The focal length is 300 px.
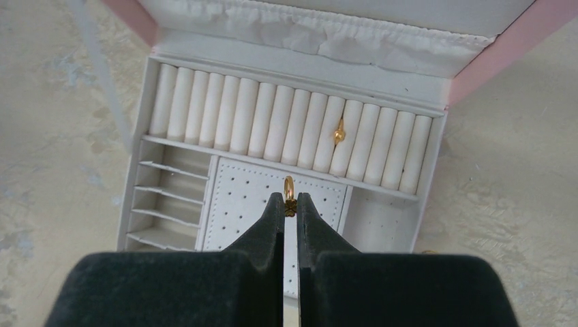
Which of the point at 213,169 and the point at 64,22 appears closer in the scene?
the point at 213,169

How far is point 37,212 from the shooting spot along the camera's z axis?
0.337 metres

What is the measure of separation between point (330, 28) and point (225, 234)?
0.543ft

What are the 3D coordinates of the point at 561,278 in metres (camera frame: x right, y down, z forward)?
(0.256, 0.106, 0.280)

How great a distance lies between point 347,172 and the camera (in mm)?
227

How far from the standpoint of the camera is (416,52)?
0.579ft

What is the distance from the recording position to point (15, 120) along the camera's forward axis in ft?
1.087

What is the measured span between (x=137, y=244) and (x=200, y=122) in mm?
116

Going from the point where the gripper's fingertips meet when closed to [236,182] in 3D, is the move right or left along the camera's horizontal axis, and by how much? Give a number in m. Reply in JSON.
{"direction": "left", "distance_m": 0.044}

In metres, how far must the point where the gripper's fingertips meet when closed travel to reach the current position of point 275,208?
0.033

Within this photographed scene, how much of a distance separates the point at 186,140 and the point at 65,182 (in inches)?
7.76

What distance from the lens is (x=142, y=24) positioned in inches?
8.11

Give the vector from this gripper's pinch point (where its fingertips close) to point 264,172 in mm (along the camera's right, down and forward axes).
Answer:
(-22, -12, 79)

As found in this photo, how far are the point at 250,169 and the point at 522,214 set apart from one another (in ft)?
0.855

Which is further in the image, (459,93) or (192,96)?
(192,96)

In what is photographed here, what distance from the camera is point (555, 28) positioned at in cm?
12.9

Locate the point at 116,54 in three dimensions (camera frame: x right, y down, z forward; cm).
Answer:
(-18.9, -12.2, 31.2)

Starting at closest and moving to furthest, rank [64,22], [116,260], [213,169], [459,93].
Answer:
1. [116,260]
2. [459,93]
3. [213,169]
4. [64,22]

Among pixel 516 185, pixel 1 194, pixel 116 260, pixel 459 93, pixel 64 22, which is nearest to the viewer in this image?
pixel 116 260

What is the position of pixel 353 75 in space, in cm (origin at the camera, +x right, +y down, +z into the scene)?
(4.2, -6.6, 21.0)

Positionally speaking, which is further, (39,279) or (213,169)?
(39,279)

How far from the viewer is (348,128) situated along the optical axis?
22.5 cm

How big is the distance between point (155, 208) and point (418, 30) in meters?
0.235

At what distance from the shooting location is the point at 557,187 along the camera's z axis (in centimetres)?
27.5

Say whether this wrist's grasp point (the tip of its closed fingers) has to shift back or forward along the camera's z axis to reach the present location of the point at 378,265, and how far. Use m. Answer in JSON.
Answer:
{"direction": "back", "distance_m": 0.117}

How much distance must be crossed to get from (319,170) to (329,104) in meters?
0.051

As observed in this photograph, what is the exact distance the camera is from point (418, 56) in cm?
18.3
